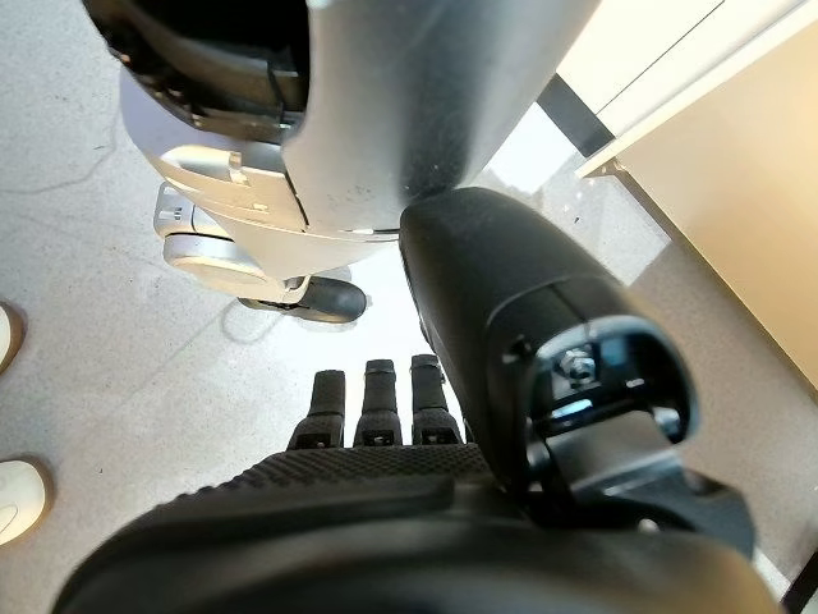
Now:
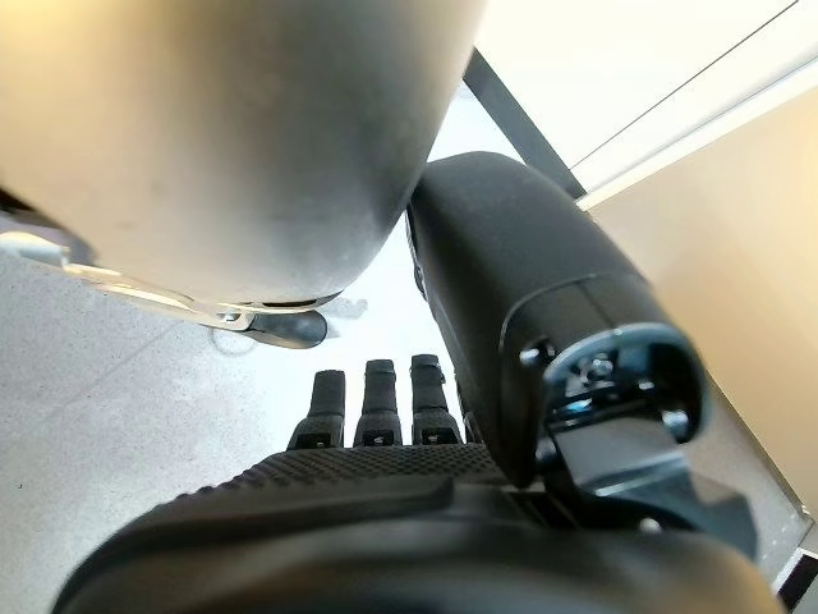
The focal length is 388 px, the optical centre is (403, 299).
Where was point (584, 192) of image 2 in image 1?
[613, 136]
